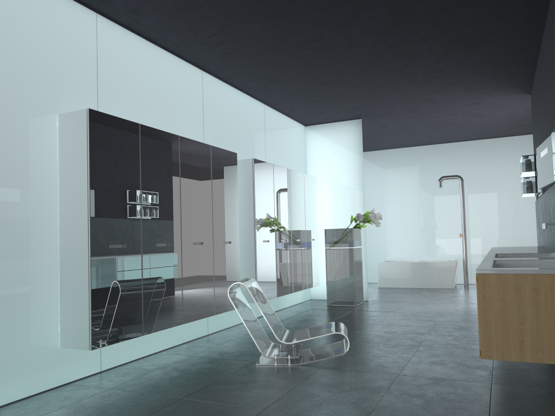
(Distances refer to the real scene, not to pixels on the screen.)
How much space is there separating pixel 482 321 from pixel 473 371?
6.15 ft

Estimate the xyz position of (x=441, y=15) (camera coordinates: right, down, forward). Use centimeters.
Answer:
(185, -229, 542)

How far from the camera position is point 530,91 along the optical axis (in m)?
8.46

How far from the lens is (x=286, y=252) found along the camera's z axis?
835 cm

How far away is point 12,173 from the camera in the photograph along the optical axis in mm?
4137

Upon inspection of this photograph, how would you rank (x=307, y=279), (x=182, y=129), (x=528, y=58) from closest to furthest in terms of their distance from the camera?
(x=182, y=129) → (x=528, y=58) → (x=307, y=279)

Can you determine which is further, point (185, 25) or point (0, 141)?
point (185, 25)

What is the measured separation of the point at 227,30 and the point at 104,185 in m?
2.43

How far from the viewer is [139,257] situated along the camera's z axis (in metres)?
4.96

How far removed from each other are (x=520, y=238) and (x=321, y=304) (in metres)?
5.96

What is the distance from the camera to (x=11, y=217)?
13.5 ft

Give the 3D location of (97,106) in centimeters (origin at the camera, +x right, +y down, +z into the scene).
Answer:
(-190, -117, 506)

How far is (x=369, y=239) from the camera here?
13.7 m

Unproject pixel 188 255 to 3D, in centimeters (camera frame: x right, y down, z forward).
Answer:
(-106, 45, 574)

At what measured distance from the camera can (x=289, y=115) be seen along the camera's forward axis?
957cm

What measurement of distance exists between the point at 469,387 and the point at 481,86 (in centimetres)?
571

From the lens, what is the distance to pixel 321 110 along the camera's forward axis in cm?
932

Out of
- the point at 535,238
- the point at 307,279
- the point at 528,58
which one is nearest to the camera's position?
the point at 528,58

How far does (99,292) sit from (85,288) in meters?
0.13

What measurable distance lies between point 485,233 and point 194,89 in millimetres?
8978

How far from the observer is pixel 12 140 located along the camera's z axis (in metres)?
4.15

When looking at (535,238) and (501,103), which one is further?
(535,238)

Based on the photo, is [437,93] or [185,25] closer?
[185,25]
